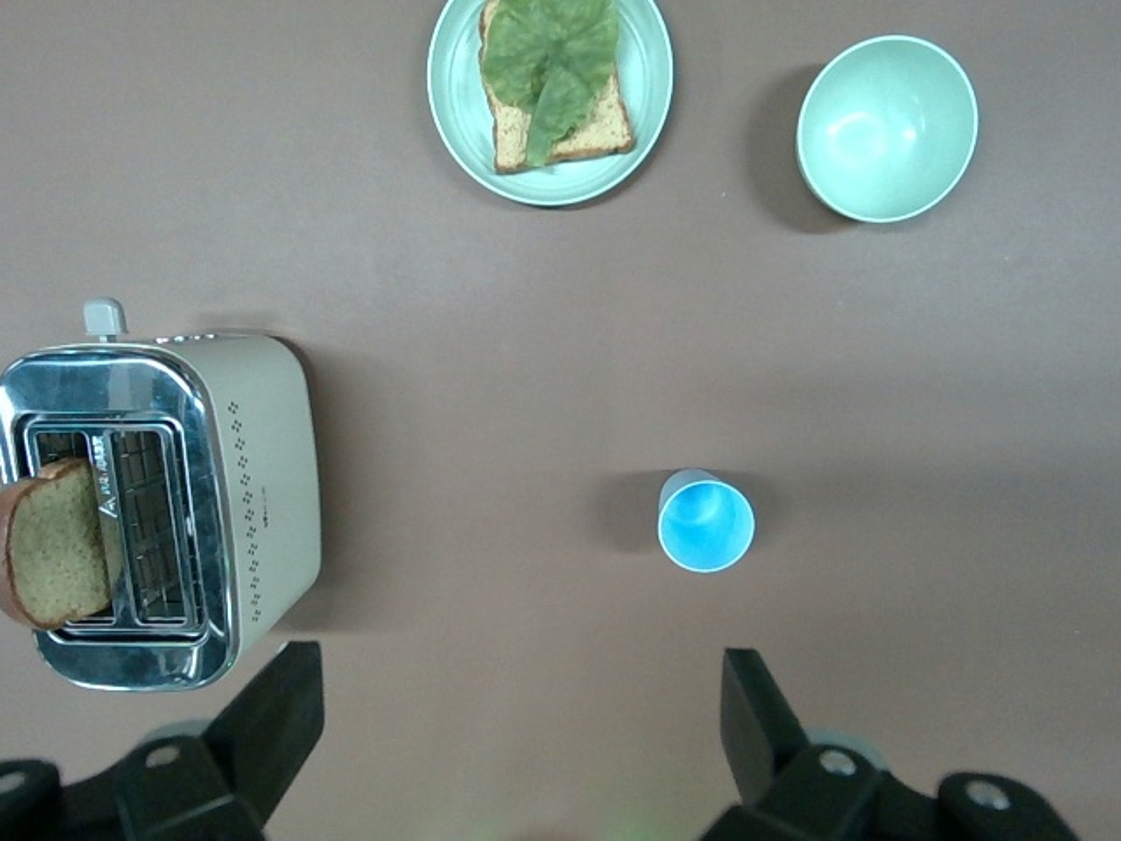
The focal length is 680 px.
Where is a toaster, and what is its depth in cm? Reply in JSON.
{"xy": [188, 424], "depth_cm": 45.3}
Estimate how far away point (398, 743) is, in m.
0.69
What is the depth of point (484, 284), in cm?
60.0
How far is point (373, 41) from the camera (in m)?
0.57
